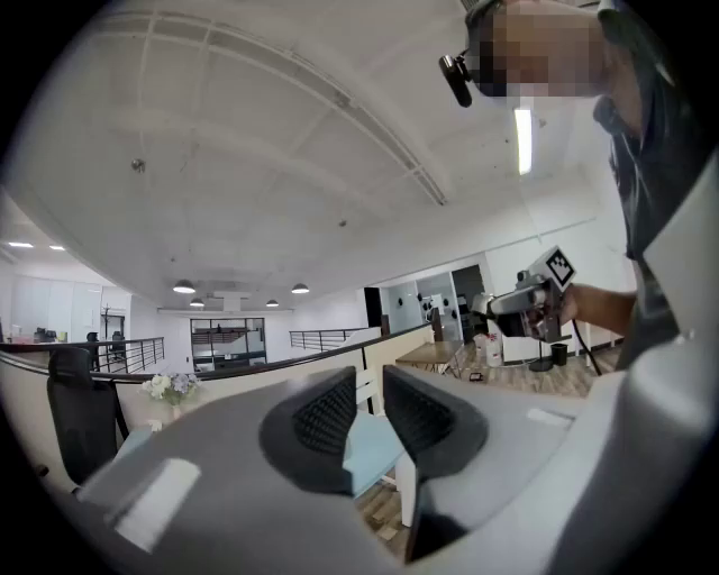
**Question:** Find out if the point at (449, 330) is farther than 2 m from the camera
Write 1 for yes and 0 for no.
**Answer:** 1

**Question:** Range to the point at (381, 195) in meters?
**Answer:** 3.19

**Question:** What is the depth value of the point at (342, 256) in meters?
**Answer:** 5.03

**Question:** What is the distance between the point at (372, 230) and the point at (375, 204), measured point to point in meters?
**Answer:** 1.00

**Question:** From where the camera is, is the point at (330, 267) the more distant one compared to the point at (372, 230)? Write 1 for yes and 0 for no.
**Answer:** 1

